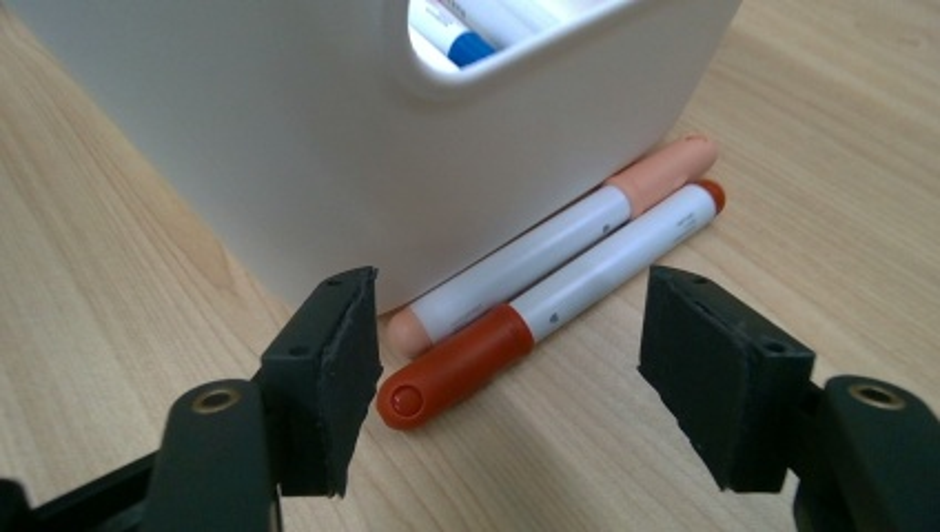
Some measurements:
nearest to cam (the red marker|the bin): the bin
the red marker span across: 0.014 m
